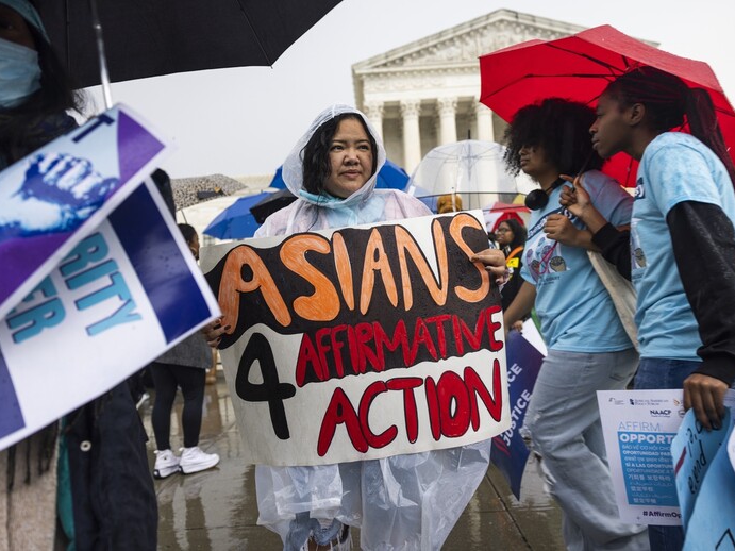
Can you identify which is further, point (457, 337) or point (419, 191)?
point (419, 191)

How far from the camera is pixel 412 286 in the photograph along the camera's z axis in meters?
2.02

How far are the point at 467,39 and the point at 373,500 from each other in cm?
4566

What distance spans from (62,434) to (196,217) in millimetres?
32311

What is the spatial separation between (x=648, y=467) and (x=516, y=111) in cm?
170

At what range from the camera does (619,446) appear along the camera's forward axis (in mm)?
1750

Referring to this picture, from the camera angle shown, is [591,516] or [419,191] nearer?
[591,516]

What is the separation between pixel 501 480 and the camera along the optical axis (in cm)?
381

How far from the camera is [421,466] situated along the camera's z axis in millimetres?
2001

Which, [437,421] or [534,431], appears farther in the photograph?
[534,431]

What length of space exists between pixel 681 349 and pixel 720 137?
2.11 feet

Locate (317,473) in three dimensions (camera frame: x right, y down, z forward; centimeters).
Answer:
(-15, 59, 198)

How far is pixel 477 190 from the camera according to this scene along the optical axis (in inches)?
273

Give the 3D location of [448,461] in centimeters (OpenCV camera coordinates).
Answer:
(25, 58, 205)

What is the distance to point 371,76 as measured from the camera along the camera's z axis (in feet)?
144

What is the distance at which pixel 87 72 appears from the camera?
1995mm

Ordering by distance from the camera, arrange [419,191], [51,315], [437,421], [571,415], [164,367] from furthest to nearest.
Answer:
[419,191]
[164,367]
[571,415]
[437,421]
[51,315]

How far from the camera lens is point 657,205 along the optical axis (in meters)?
1.80

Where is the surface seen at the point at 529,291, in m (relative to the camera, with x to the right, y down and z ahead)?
(0.75, 0.08, 3.07)

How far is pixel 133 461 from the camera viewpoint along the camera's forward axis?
4.07 feet

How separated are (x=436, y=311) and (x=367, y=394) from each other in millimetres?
326

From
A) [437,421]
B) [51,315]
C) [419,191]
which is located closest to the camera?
[51,315]

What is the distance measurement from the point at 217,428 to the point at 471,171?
3.63 meters
